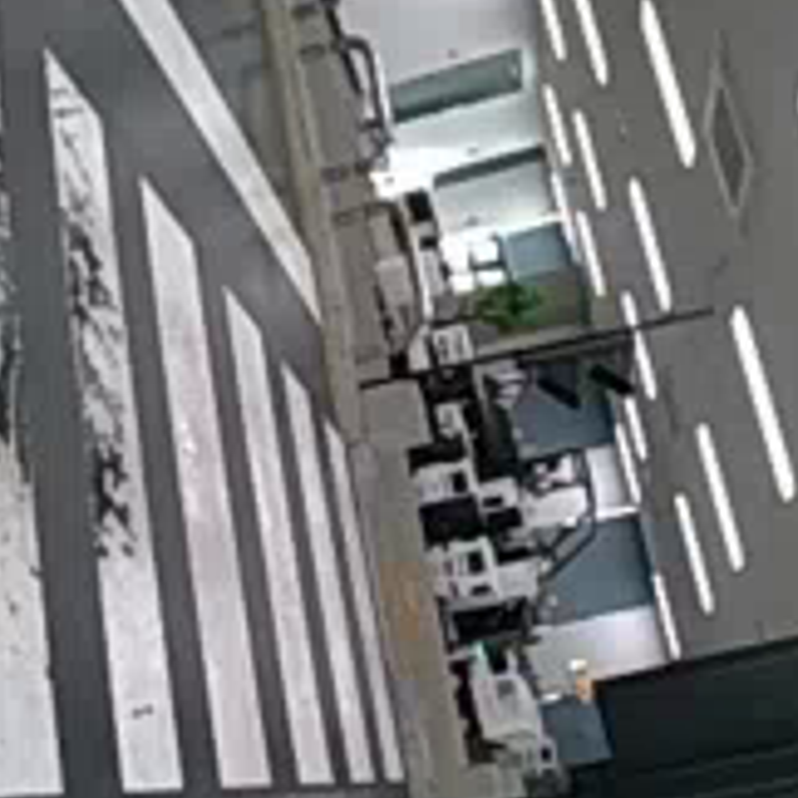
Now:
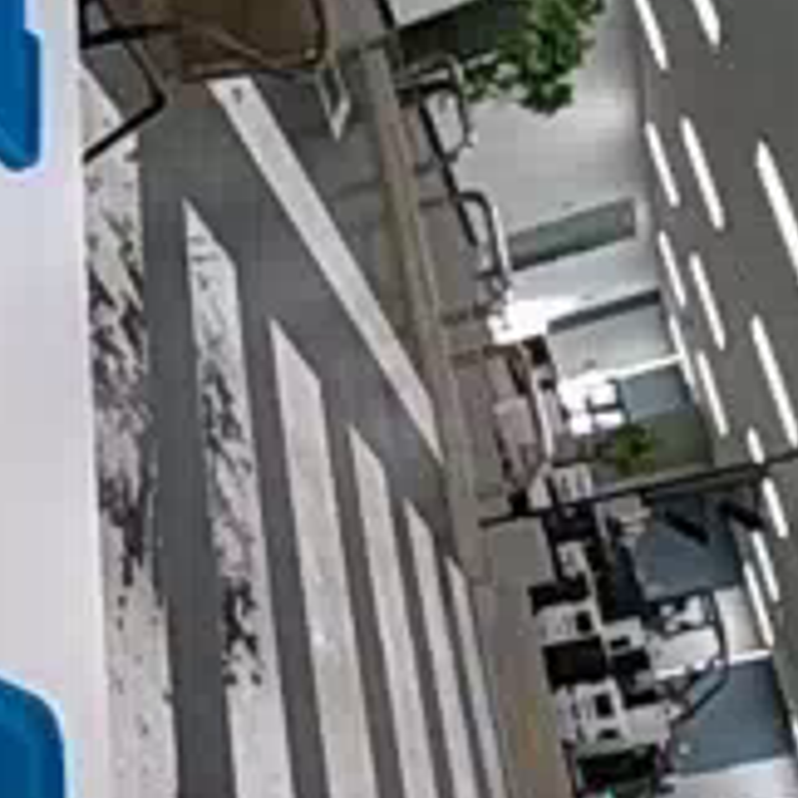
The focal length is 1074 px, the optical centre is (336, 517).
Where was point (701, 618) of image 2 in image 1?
[573, 476]
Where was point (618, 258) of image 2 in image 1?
[504, 111]
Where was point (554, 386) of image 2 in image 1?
[435, 243]
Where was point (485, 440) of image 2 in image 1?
[364, 300]
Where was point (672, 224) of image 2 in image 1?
[557, 78]
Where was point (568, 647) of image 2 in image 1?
[444, 506]
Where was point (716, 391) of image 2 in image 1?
[595, 252]
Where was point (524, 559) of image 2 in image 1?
[402, 420]
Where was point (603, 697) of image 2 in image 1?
[476, 553]
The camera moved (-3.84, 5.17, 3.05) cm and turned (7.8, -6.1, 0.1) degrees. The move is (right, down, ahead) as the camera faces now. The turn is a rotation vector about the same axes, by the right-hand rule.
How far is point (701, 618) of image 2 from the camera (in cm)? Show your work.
Same point in image 1: (573, 476)
Lens distortion: small
With the camera's turn undone = (573, 476) rotated by (-7.8, 6.1, -0.1) degrees = (698, 623)
Shift in y = 623 − 618 = 5 px, too small to triangulate
Depth ≈ 828.1 cm
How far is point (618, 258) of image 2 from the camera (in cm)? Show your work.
Same point in image 1: (504, 111)
Lens distortion: small
With the camera's turn undone = (504, 111) rotated by (-7.8, 6.1, -0.1) degrees = (614, 264)
Shift in y = 264 − 258 = 6 px, too small to triangulate
Depth ≈ 771.5 cm
